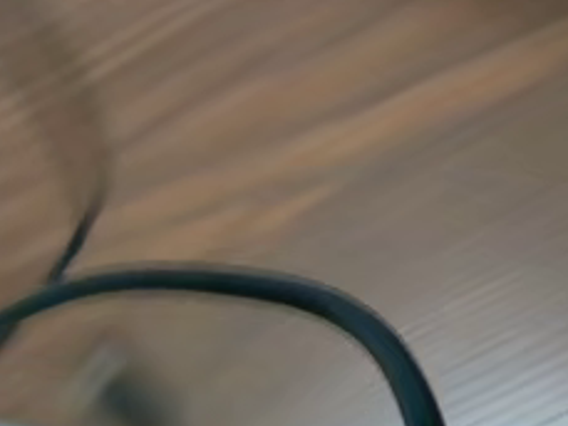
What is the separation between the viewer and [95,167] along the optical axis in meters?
0.32

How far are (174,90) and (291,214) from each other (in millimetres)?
63

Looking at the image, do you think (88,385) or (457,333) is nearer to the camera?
(457,333)

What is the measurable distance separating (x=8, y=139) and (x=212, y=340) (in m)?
0.11

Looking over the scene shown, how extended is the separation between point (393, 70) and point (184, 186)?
88 mm

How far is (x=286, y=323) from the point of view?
299 mm

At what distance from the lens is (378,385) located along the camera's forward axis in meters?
0.29

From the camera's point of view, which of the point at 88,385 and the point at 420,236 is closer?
the point at 420,236

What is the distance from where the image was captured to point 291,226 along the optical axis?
300 millimetres

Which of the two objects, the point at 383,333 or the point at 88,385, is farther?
the point at 88,385

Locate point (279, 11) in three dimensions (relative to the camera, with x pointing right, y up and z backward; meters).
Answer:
(0.000, 0.072, -0.303)

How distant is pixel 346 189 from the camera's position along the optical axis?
0.29m

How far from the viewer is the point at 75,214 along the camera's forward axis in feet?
1.06

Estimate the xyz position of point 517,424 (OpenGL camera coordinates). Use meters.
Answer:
(0.083, -0.076, -0.275)

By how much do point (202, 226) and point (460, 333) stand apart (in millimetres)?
103

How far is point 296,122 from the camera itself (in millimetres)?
300

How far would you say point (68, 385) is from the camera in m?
0.32

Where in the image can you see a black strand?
(246, 291)
